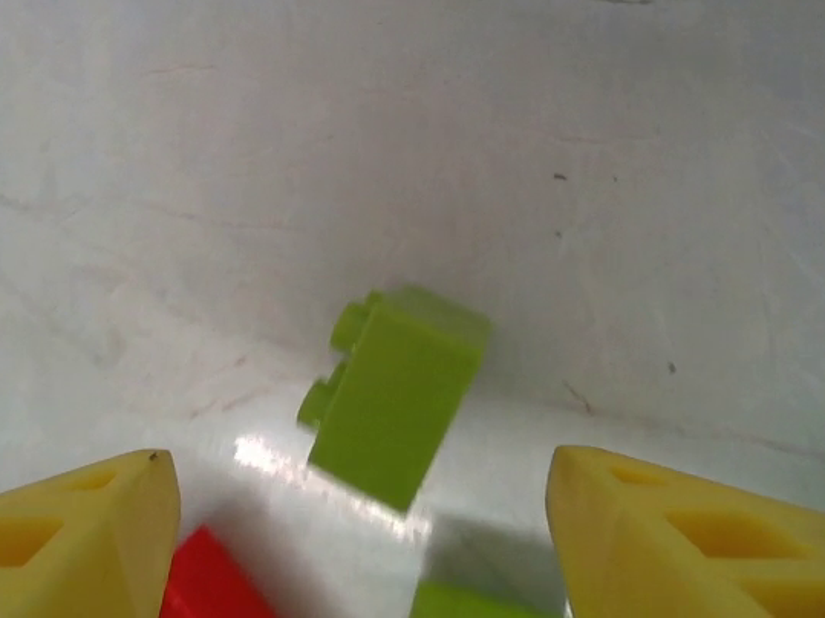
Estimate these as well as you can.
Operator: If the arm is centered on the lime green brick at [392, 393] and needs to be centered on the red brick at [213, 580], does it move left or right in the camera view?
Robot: Left.
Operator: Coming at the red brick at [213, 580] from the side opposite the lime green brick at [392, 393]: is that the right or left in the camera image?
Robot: Left.
